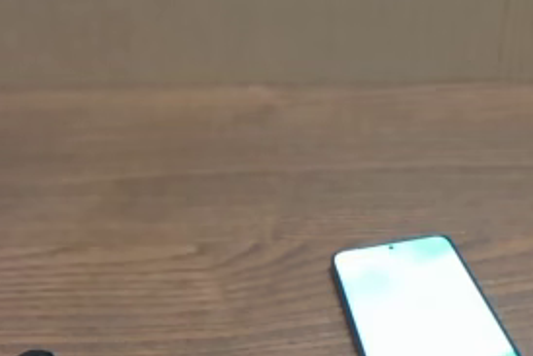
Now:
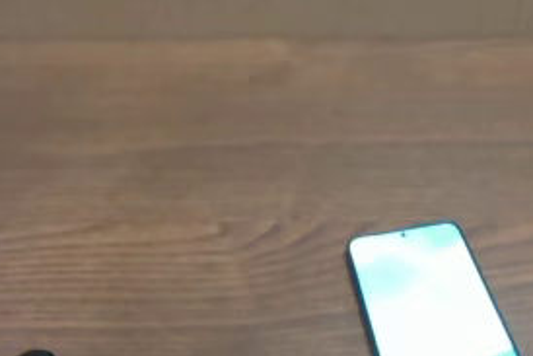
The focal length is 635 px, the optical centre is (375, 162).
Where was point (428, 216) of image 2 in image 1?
[418, 233]
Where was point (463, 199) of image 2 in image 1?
[454, 217]
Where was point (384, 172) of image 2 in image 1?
[370, 195]
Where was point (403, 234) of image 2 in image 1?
[391, 247]
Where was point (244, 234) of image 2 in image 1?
[222, 253]
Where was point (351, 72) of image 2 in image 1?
[336, 112]
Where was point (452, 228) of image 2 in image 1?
[442, 241]
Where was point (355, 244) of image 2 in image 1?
[339, 257]
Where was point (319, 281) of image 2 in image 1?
[302, 294]
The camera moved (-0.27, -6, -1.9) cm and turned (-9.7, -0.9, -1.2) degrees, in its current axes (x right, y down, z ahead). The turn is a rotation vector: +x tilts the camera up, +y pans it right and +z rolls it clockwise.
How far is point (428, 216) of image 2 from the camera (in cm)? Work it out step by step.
Same point in image 1: (418, 233)
Lens distortion: small
Without the rotation = (418, 233) rotated by (9.7, 0.9, 1.2) degrees = (427, 126)
Shift in y = 126 - 216 = -90 px
Pixels from centre = 126 - 162 = -36 px
Depth = (focal length * move down - pixels from centre * move ahead) / shift = (635 * (-6) - (-36) * (-1.9)) / (-90) = (-3810 - 68.4) / (-90) = -3878.4 / (-90) = 43.1 cm
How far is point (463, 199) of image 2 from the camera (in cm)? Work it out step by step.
Same point in image 1: (454, 217)
Lens distortion: small
Without the rotation = (454, 217) rotated by (9.7, 0.9, 1.2) degrees = (464, 111)
Shift in y = 111 - 199 = -88 px
Pixels from centre = 111 - 162 = -51 px
Depth = (focal length * move down - pixels from centre * move ahead) / shift = (635 * (-6) - (-51) * (-1.9)) / (-88) = (-3810 - 96.9) / (-88) = -3906.9 / (-88) = 44.4 cm
